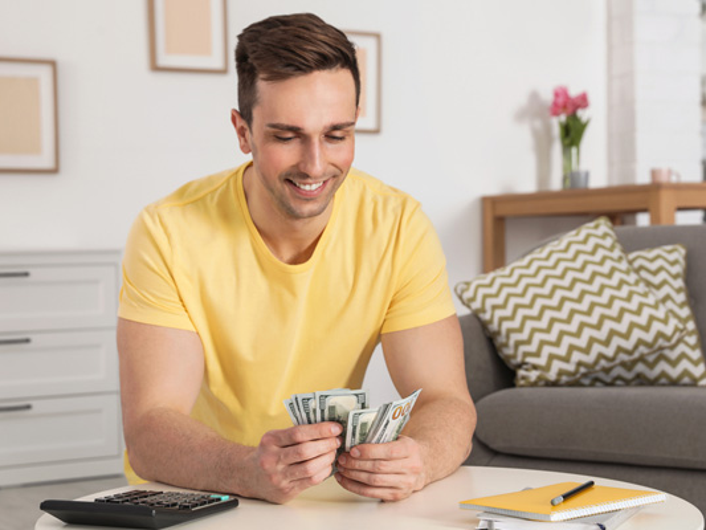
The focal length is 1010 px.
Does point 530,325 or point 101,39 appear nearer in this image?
point 530,325

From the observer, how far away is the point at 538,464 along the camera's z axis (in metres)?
2.56

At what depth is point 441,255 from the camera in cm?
183

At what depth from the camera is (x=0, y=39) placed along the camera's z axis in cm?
419

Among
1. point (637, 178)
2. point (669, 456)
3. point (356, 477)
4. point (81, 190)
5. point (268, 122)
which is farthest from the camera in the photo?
point (637, 178)

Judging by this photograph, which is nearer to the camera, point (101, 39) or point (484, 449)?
point (484, 449)

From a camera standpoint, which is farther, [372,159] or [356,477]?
[372,159]

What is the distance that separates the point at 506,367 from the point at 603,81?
9.43 ft

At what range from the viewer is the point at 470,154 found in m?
5.08

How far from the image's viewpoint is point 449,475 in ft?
4.89

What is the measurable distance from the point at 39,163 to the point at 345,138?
2961 mm

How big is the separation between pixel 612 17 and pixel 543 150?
0.79 m

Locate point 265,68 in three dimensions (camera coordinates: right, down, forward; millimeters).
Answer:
(-135, -304, 1564)

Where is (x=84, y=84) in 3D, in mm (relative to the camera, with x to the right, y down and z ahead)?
(-1149, -773, 4317)

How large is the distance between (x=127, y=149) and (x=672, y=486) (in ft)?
9.30

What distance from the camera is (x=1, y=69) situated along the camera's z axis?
13.7 ft

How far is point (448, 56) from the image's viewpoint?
16.5 feet

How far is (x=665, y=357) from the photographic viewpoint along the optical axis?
2765mm

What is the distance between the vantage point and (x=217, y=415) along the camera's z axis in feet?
5.75

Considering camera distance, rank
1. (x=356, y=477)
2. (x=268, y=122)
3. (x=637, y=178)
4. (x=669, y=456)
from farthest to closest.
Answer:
(x=637, y=178), (x=669, y=456), (x=268, y=122), (x=356, y=477)

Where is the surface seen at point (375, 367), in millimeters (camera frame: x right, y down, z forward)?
(107, 486, 4781)

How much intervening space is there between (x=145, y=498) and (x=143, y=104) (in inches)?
133

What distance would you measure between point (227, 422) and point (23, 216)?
2.78 metres
